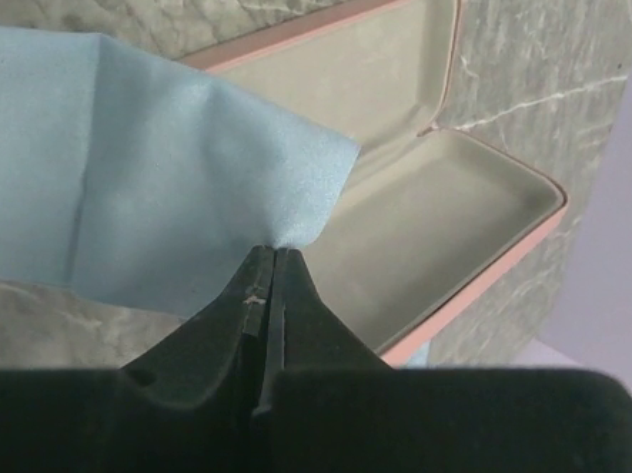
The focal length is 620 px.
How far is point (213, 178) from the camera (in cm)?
15.4
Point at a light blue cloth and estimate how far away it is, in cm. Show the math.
Location: (22, 154)
Edges: (54, 284), (81, 35)
Size in pixels = sqrt((81 - 54)^2 + (284 - 35)^2) = 250 px
Actual size ≈ 6.9 cm
Distance from the camera = focal length * actual size / size in pixels = 620 * 6.9 / 250 = 17.1 cm
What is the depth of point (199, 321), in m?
0.10
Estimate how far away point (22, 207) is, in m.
0.16
